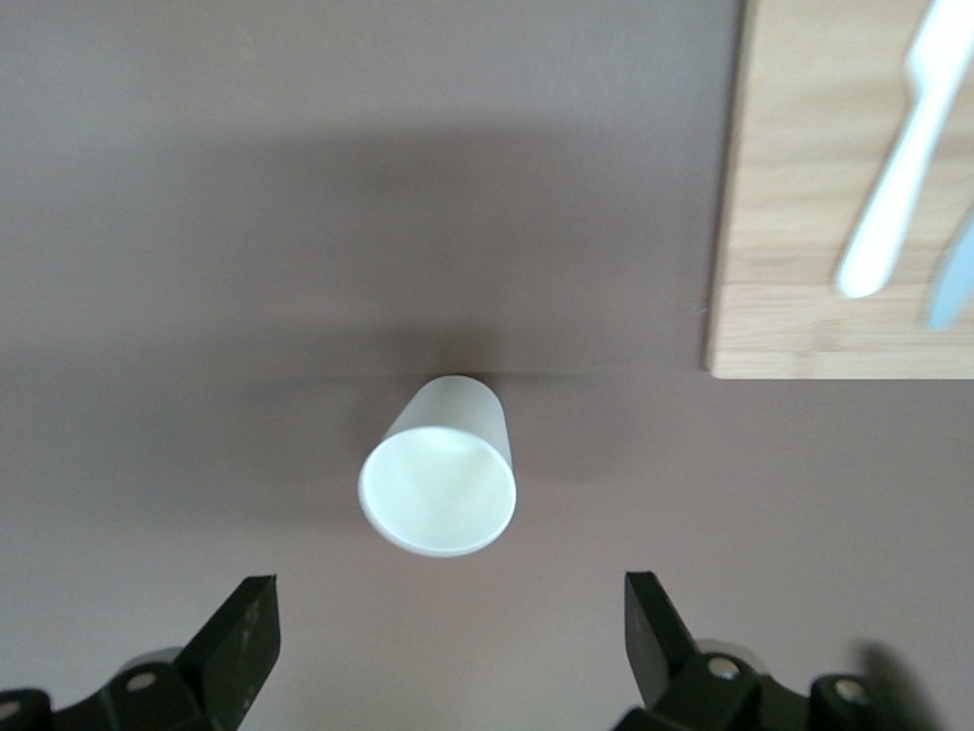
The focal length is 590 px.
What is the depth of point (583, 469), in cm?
36.9
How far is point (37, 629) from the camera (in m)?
0.463
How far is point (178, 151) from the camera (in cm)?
30.8
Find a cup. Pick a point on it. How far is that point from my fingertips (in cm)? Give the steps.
Where the fingertips would meet: at (451, 582), depth: about 16.4 cm
Cup: at (431, 513), depth: about 32.1 cm
Ahead = object depth - fingertip depth = 32.1 - 16.4 = 15.7 cm
Right of the fingertips: about -2.1 cm
Down from the fingertips: about 2.0 cm
Straight-line distance = sqrt(ahead^2 + right^2 + down^2) = sqrt(15.7^2 + (-2.1)^2 + 2.0^2) = 16.0 cm
